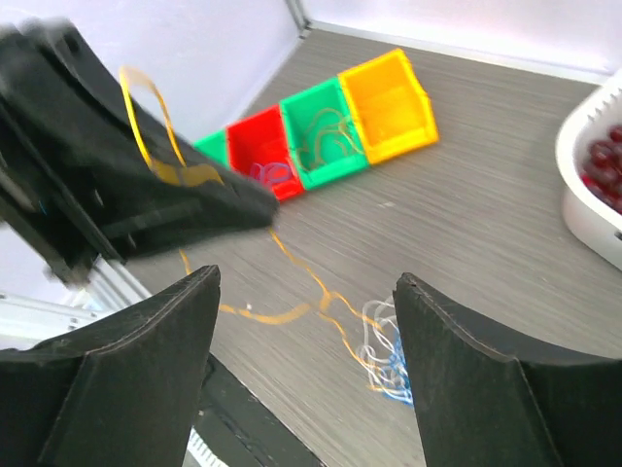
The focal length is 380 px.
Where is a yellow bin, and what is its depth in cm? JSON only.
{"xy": [390, 104], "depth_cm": 72.3}
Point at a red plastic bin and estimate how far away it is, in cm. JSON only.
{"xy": [258, 140], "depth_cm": 77.8}
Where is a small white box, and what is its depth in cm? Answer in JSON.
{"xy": [593, 221], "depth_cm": 43.0}
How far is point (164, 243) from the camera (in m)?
0.196
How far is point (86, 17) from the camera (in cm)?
63.2
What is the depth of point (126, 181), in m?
0.168
